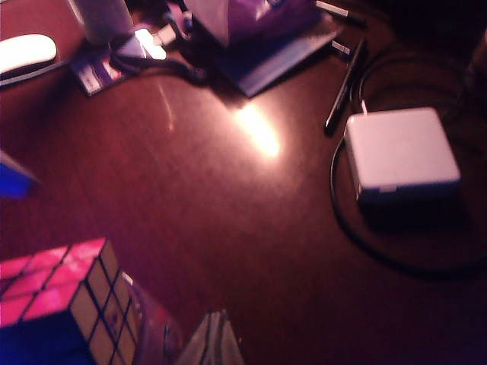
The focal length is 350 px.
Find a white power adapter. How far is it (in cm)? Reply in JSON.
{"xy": [401, 159], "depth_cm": 28.8}
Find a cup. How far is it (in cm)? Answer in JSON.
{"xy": [103, 19], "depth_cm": 42.1}
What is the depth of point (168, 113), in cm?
37.9
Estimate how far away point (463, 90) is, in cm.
35.5
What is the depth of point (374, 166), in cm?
28.8
